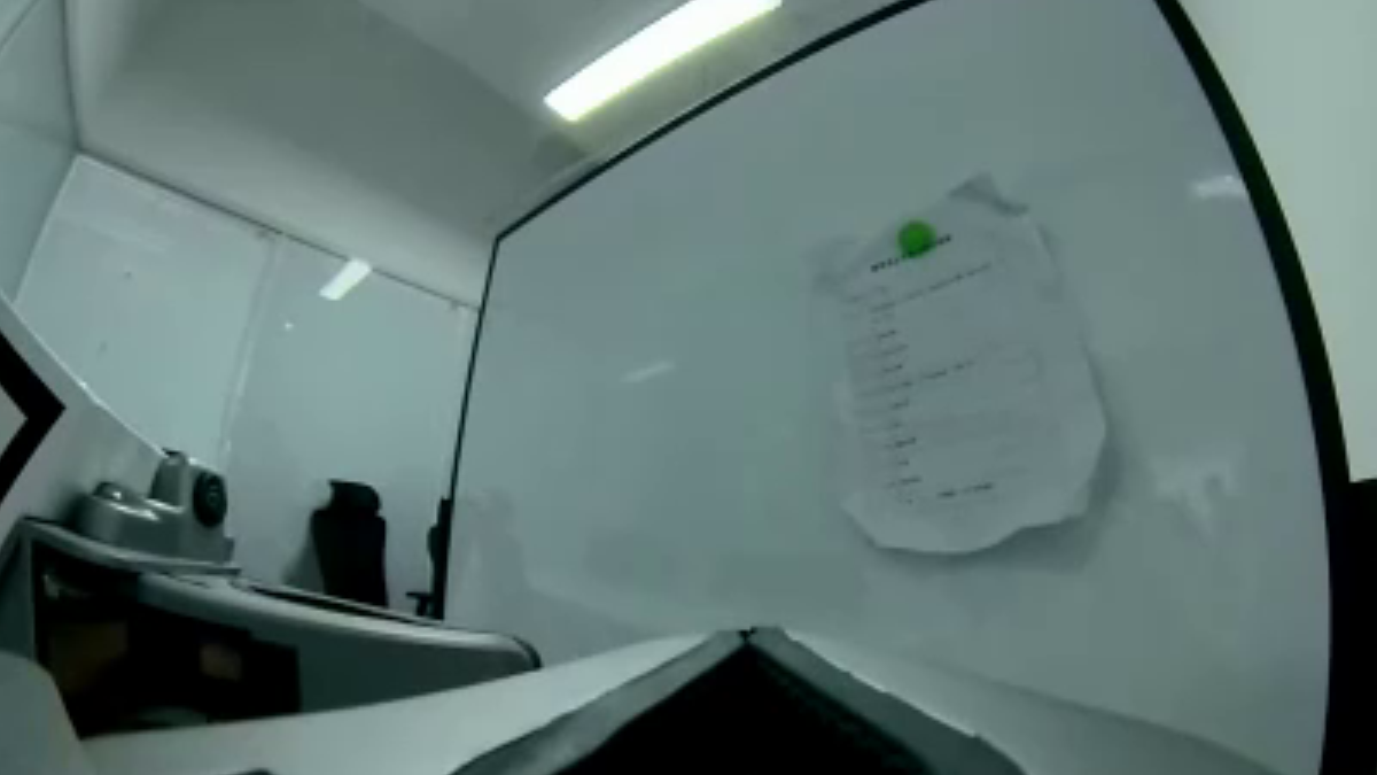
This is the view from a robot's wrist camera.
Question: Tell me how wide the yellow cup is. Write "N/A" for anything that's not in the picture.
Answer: N/A

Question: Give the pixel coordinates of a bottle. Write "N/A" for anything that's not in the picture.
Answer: N/A

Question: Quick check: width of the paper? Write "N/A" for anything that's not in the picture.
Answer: 20.9 cm or so.

